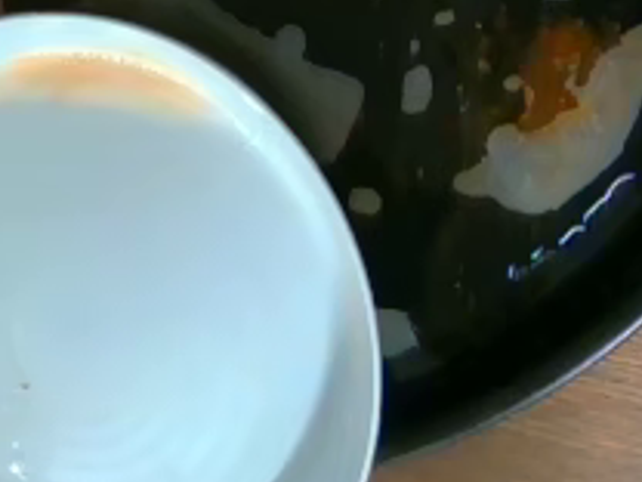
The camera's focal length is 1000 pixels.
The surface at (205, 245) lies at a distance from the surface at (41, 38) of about 7.2 cm.
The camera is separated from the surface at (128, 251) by 28.2 cm.
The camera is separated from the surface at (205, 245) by 27.5 cm.
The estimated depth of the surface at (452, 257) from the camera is 27.0 cm.
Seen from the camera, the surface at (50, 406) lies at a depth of 29.7 cm.
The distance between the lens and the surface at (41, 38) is 26.5 cm.
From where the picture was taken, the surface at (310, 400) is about 27.5 cm away.
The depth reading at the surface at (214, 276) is 27.7 cm.
